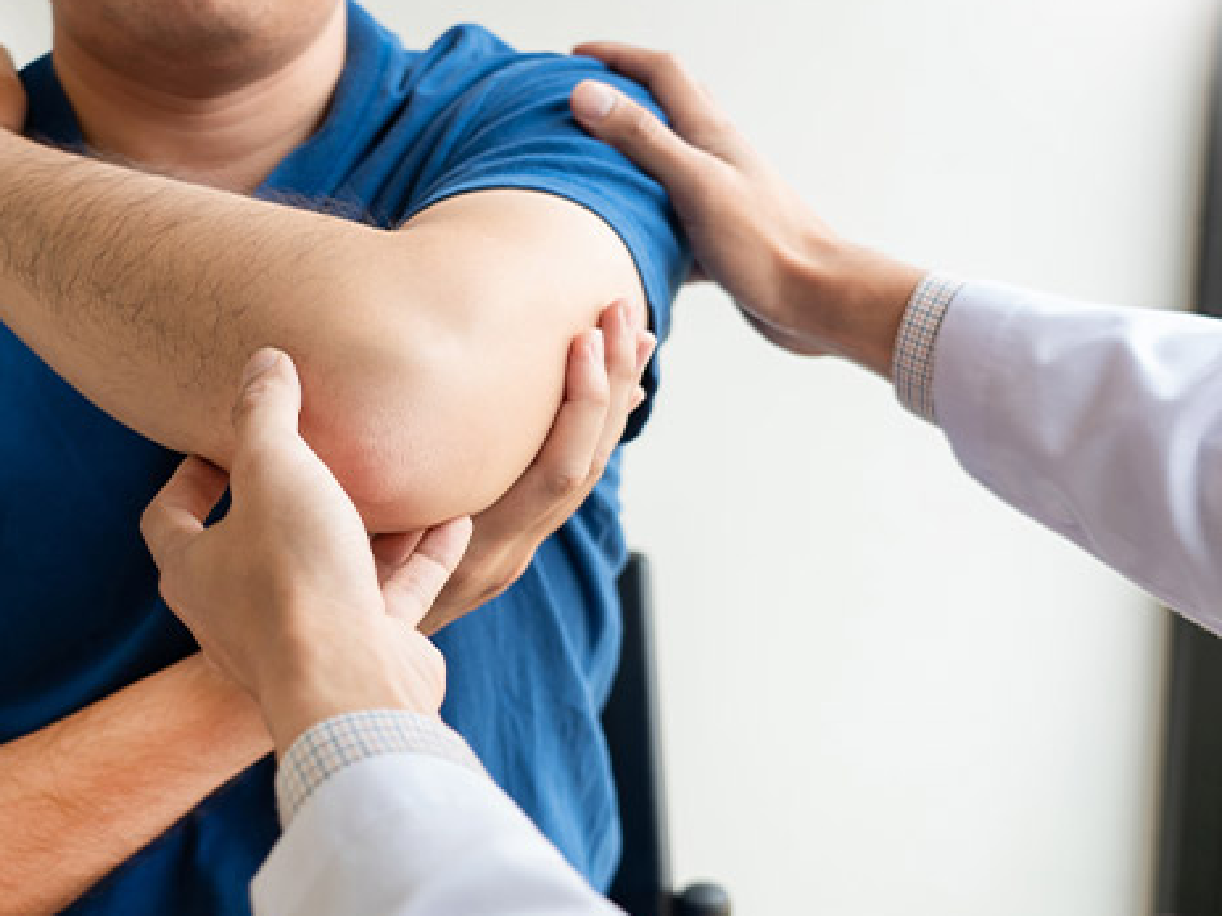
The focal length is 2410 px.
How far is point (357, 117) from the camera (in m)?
1.286
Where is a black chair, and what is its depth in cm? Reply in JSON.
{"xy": [645, 806], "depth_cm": 154.1}
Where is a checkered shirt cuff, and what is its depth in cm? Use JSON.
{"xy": [357, 748], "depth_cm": 87.1}
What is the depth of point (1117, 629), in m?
1.936
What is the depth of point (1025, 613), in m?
1.914
